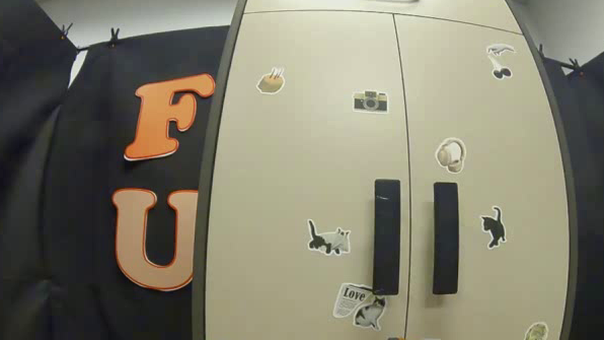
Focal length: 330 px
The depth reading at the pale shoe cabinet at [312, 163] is 39.3cm.
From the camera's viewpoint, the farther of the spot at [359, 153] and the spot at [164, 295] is the spot at [164, 295].
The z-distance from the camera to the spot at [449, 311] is 31.4cm.
